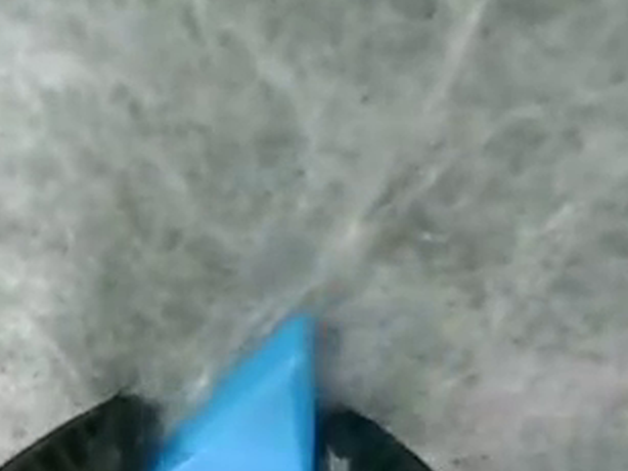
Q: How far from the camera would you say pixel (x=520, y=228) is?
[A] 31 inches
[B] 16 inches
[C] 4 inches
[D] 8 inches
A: C
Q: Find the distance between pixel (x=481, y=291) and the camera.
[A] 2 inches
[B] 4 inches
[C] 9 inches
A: B
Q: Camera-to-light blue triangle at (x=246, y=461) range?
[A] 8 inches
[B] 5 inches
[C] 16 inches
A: B
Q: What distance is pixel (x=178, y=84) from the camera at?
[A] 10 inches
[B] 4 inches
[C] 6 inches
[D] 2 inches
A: B
